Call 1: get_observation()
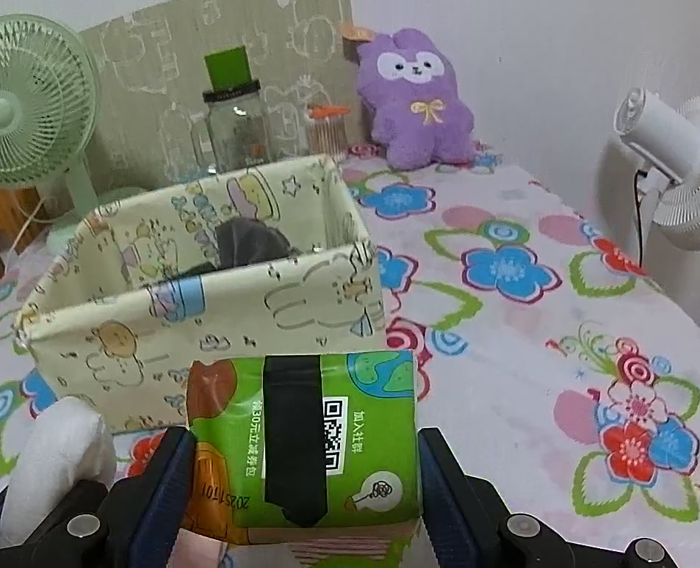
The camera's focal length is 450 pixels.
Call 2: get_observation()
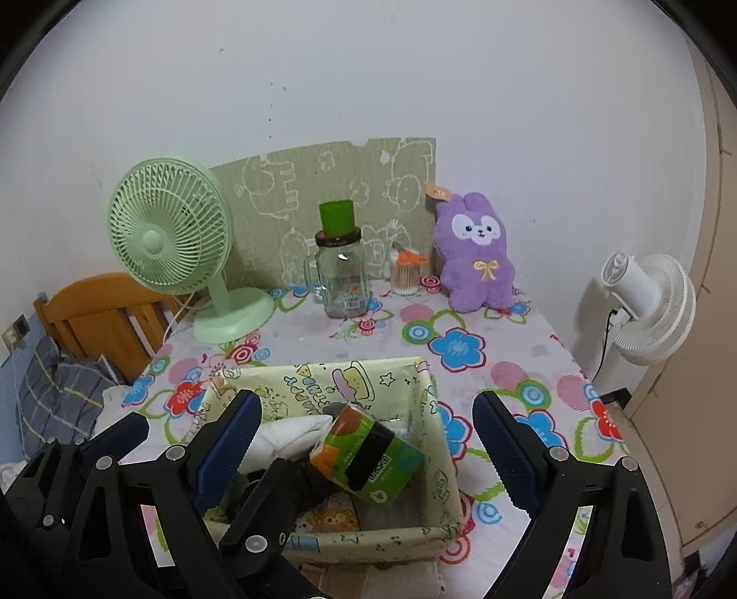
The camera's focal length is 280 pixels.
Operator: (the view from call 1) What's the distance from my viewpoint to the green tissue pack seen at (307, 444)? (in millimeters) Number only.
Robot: 112
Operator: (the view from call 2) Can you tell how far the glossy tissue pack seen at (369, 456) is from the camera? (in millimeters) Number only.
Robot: 186
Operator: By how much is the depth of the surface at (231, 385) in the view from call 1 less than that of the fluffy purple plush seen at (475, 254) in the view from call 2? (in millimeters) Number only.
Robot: 301
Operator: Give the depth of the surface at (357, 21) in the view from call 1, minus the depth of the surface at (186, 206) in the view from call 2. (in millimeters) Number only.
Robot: 297
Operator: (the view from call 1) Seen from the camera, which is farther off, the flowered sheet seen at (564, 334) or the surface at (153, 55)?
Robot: surface at (153, 55)
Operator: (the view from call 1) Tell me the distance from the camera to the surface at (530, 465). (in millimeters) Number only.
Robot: 202
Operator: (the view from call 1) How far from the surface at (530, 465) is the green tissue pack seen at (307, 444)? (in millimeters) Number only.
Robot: 145
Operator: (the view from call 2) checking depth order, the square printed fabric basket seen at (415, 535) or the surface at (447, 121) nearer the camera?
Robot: square printed fabric basket seen at (415, 535)
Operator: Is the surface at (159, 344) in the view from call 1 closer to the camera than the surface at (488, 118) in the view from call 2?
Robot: yep
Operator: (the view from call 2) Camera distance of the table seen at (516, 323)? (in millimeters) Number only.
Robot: 414
